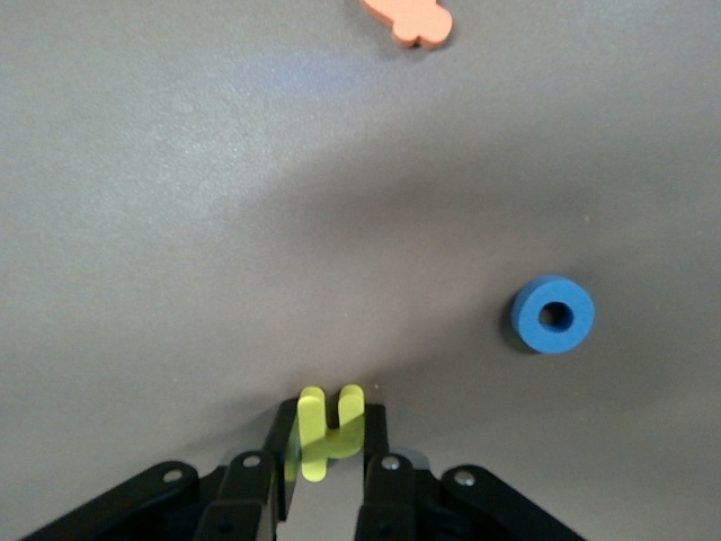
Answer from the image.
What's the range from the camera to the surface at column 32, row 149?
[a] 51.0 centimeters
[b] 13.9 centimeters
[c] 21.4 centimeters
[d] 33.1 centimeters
b

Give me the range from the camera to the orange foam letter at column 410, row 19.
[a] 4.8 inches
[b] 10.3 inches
a

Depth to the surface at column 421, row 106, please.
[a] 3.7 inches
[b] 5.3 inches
b

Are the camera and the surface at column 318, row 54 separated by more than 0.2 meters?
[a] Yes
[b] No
b

